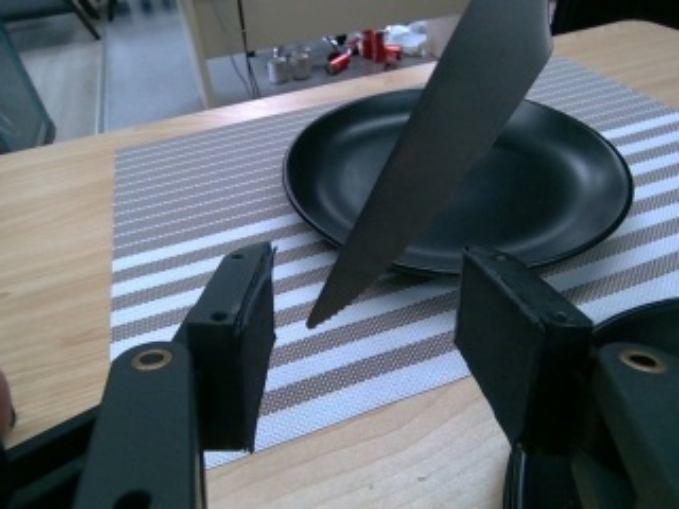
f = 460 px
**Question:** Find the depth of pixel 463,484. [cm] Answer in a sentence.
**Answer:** I'd estimate 17.7 cm.

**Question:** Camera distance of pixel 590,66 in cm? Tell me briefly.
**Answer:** 46.2 cm.

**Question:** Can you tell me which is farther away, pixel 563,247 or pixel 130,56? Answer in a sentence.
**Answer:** My answer is pixel 130,56.

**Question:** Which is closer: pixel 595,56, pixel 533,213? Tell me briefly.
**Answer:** Going with pixel 533,213.

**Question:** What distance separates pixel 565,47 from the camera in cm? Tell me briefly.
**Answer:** Close to 50.4 cm.

